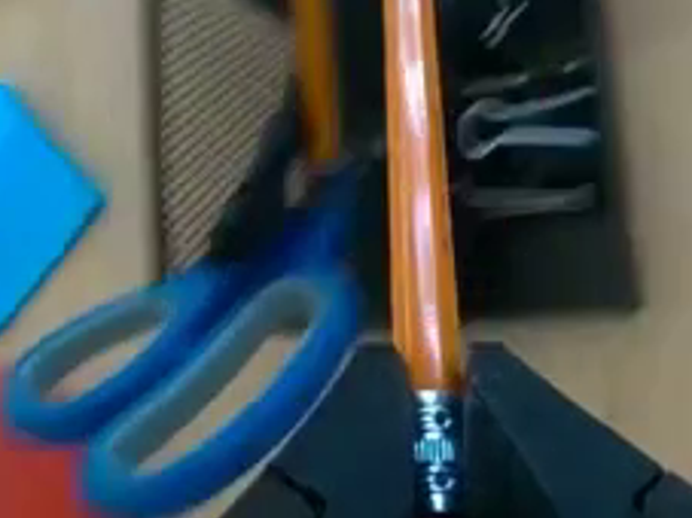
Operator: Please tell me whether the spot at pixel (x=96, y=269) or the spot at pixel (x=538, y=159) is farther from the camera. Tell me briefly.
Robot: The spot at pixel (x=96, y=269) sits farther back.
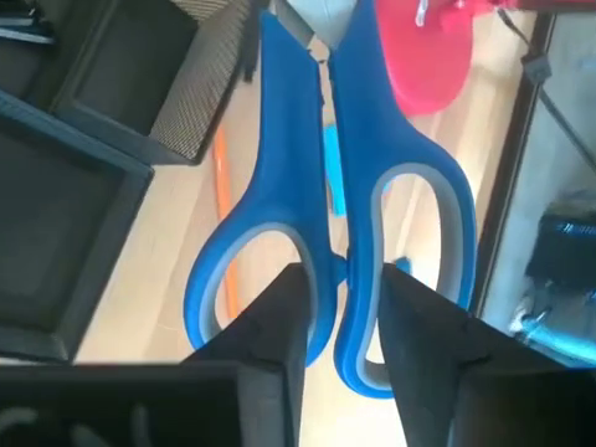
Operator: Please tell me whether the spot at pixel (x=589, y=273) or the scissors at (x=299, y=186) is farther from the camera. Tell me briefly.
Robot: The spot at pixel (x=589, y=273) sits farther back.
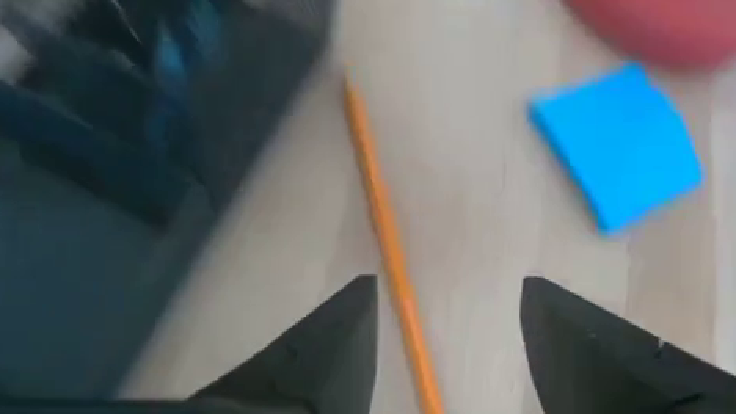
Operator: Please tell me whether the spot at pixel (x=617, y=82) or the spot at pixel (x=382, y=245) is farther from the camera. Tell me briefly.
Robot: The spot at pixel (x=617, y=82) sits farther back.
